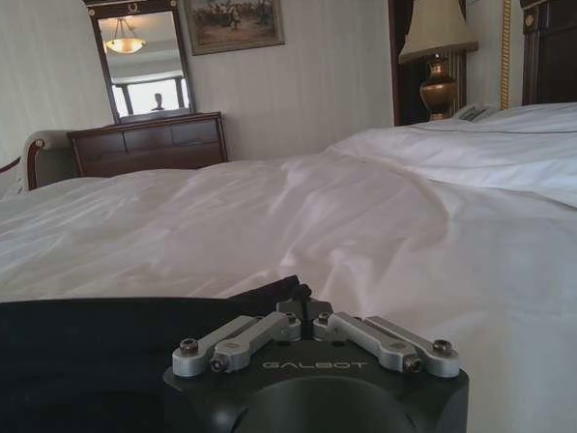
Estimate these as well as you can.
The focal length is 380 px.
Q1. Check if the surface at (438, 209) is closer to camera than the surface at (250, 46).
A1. Yes.

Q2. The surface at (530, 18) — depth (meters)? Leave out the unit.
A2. 1.7

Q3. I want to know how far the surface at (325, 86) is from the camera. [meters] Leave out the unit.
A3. 3.4

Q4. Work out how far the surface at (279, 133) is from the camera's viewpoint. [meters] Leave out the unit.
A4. 3.5

